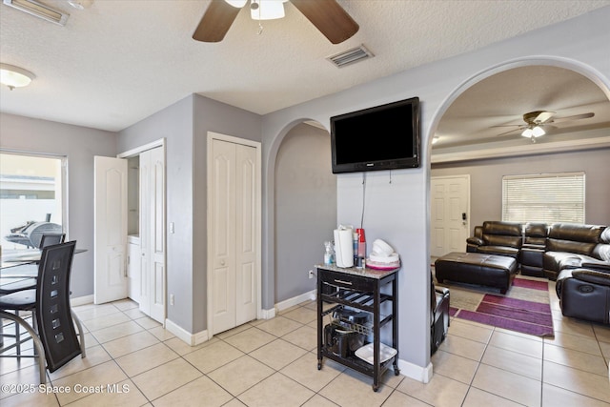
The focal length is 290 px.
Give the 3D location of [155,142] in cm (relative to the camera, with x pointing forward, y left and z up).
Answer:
(344, 180, 74)

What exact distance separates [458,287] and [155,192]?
4776mm

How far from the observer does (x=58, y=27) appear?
1792mm

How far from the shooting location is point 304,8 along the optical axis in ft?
4.34

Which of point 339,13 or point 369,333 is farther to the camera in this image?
point 369,333

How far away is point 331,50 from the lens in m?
2.12

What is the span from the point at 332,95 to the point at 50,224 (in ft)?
13.8

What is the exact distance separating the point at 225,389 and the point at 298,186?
2.57m

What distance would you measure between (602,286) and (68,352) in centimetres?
531

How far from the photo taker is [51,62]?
2.24m

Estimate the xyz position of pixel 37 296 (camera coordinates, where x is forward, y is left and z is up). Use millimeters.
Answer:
(2232, 2094, -732)

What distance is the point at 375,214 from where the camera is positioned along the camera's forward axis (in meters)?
2.62

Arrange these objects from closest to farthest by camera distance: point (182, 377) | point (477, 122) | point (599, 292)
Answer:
point (182, 377) < point (599, 292) < point (477, 122)

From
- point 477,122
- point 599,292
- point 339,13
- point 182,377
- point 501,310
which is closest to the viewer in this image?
point 339,13

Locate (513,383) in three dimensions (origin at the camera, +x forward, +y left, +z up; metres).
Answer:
(2.22, -1.62, -1.40)

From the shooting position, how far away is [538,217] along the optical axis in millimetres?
5992

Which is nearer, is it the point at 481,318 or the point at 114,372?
the point at 114,372

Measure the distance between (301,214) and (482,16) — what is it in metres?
2.93

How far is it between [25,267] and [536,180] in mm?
8265

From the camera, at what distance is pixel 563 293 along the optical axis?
3.32 meters

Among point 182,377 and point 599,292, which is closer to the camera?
point 182,377

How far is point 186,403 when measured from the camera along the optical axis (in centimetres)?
204

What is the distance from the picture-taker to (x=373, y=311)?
7.19 ft
